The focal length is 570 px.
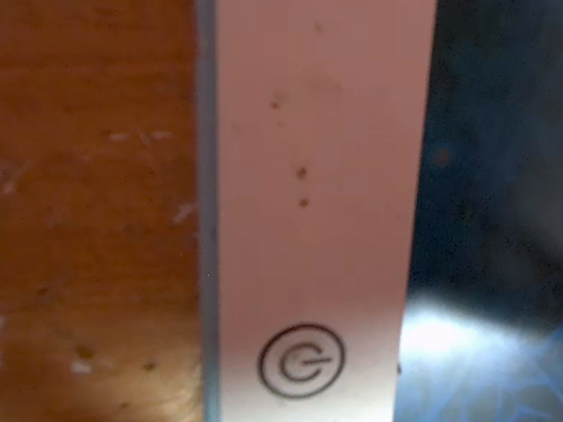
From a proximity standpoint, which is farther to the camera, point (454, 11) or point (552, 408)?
point (552, 408)

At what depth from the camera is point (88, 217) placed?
0.283ft

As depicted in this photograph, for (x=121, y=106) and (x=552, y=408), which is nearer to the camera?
(x=121, y=106)

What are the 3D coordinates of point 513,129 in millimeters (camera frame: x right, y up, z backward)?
(35, 12, -81)

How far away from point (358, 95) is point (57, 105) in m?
0.035

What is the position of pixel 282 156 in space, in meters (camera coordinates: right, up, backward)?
(0.001, 0.007, -0.082)

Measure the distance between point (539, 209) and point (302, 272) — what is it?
1.54 inches

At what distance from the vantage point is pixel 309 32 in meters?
0.076

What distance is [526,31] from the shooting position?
0.076 m

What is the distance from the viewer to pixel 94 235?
87 mm

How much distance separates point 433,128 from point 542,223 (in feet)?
0.084

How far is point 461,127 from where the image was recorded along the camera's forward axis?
0.081m

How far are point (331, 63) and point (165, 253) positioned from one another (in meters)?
0.034

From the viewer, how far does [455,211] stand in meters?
0.086

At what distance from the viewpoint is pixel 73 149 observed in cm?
8.3

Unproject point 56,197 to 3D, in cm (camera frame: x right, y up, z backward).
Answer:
(-2.6, 0.2, -8.5)

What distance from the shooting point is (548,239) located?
8.9cm

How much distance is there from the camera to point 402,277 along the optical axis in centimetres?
8.9

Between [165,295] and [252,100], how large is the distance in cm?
3.0

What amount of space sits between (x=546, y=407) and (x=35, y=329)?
8.4 cm
